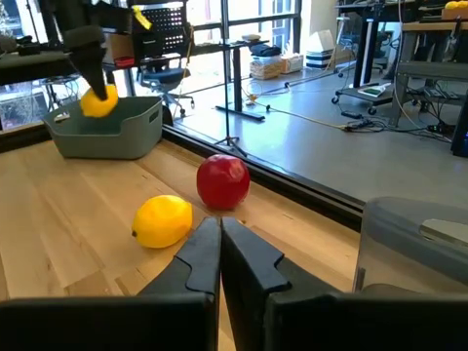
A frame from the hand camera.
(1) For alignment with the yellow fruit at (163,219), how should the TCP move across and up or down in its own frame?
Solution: left by 1.7 in and down by 3.8 in
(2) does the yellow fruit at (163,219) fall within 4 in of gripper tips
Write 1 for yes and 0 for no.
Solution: 0
